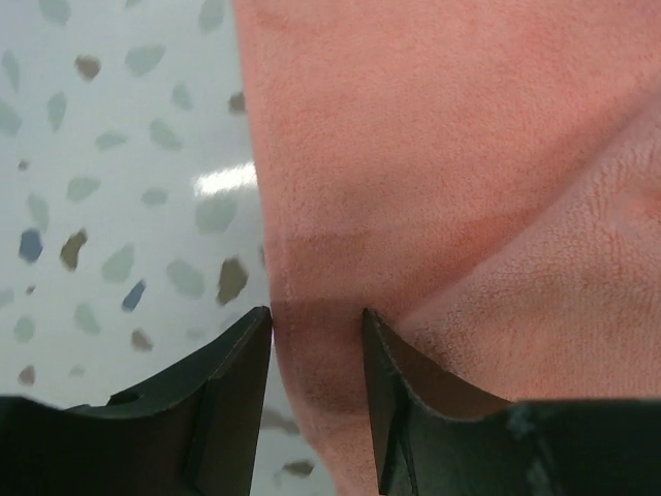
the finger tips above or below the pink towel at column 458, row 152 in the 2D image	Below.
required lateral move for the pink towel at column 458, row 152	Right.
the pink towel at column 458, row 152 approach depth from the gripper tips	30 mm.
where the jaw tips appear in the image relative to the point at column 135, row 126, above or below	Below.
